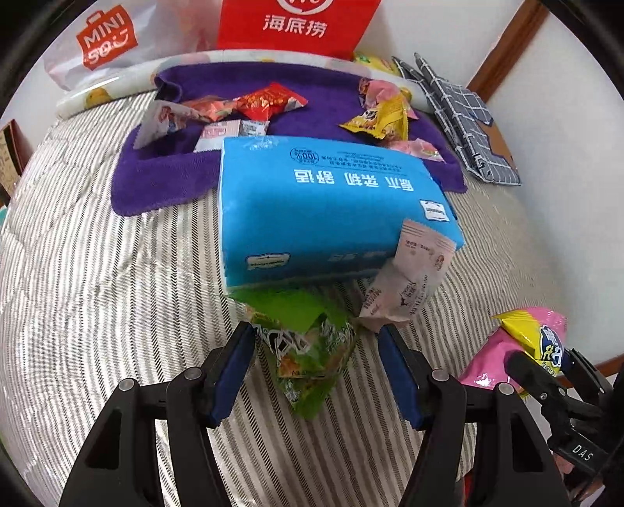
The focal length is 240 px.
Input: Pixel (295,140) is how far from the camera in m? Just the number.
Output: 0.130
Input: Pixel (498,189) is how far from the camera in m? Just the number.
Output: 0.349
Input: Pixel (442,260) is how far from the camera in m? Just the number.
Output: 0.137
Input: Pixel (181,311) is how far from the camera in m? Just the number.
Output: 0.129
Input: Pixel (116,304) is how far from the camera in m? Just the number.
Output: 0.115
